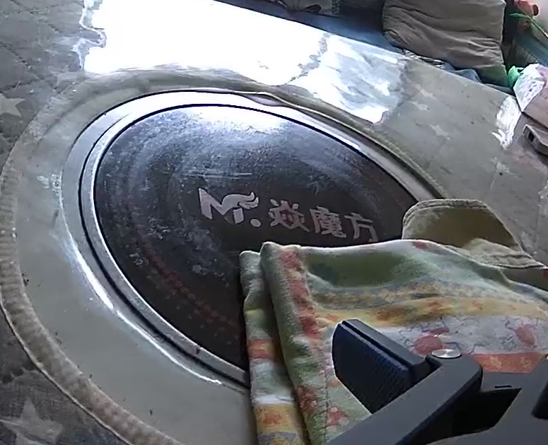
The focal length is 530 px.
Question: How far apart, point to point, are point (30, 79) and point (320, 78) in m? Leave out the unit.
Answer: 0.263

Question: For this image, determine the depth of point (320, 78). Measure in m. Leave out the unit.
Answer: 0.470

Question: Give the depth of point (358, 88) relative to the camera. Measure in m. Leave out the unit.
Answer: 0.481

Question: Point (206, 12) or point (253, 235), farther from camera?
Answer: point (206, 12)

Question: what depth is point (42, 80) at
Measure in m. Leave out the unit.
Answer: 0.308

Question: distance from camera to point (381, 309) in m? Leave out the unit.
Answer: 0.249

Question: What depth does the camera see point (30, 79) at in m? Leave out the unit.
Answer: 0.305

